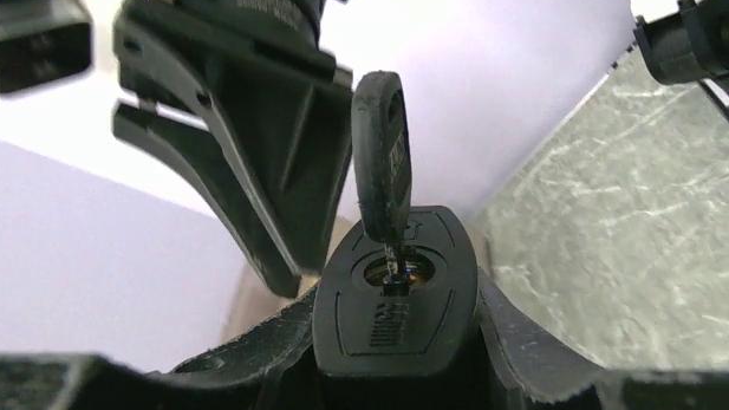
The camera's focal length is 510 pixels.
How long is the key at pixel (379, 128) in reality?
[A] 2.7cm
[B] 3.9cm
Answer:
[B]
